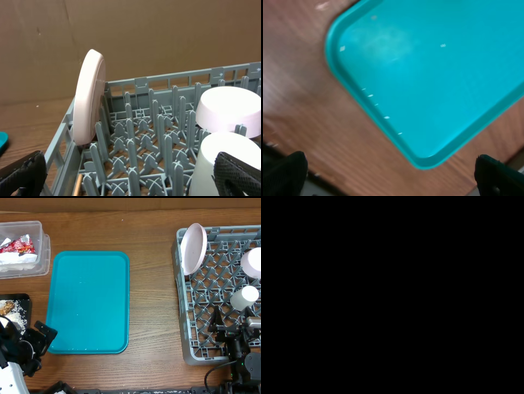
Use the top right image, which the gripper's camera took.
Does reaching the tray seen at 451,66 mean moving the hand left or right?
I'm going with right.
